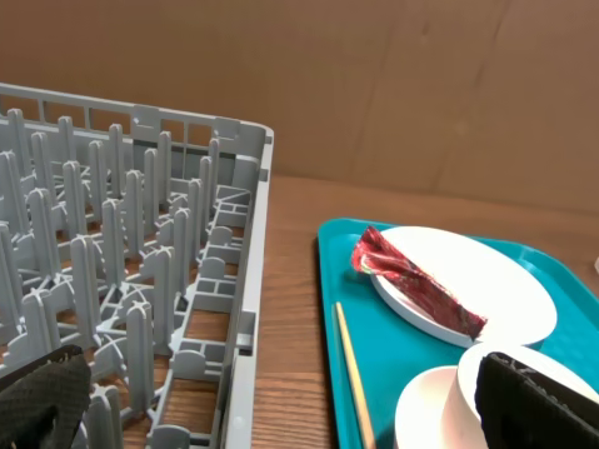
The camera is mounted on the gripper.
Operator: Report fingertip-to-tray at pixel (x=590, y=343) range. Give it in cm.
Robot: 42.4 cm
